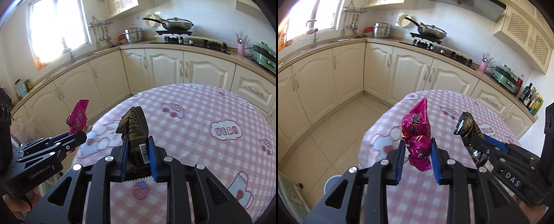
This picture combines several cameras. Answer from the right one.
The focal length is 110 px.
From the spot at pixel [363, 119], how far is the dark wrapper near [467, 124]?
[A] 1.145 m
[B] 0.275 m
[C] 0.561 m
A
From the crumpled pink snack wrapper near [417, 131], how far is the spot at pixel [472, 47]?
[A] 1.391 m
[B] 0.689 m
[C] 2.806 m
A
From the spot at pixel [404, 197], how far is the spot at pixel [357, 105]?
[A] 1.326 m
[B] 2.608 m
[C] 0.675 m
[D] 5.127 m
A
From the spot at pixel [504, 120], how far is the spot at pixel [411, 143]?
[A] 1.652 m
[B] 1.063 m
B
